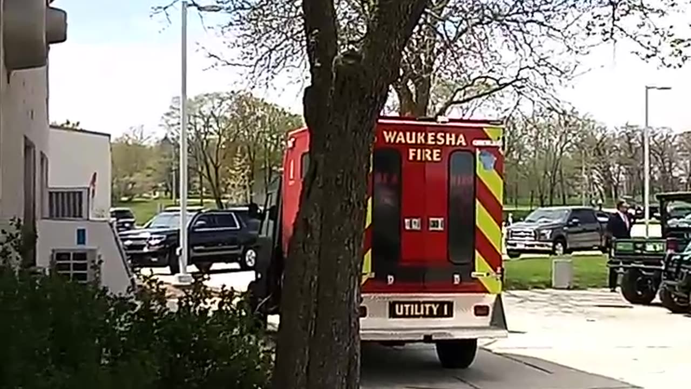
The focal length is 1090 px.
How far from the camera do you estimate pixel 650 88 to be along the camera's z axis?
4069 cm

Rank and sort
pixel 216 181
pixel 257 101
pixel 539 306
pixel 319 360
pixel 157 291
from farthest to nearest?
pixel 216 181
pixel 257 101
pixel 539 306
pixel 157 291
pixel 319 360

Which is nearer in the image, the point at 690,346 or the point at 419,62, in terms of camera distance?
the point at 690,346

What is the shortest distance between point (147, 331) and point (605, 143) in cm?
5479

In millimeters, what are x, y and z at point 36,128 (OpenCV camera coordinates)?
(-3664, -785, 12953)

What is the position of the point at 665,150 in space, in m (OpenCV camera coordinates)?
(18.26, -2.51, 62.25)

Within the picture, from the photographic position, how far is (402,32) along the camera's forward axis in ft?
18.4

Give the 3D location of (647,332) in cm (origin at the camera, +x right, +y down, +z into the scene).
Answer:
(449, 205, 1623)

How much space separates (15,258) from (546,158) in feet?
179

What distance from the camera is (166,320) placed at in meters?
6.32

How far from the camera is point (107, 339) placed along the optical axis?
5652mm

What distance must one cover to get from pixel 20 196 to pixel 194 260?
21.0 metres

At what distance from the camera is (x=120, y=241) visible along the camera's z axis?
1093 cm

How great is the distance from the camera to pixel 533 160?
5816cm

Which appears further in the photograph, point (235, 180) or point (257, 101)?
point (235, 180)

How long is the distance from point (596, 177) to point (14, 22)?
58.9m

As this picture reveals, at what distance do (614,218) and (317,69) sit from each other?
25.0 meters

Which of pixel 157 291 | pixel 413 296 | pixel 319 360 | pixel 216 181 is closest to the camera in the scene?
pixel 319 360

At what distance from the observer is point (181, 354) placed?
6.17 m

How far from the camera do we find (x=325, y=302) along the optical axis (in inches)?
217

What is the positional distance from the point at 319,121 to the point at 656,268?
51.9ft

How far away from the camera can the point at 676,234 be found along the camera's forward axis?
20797mm

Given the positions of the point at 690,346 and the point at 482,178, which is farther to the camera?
the point at 690,346
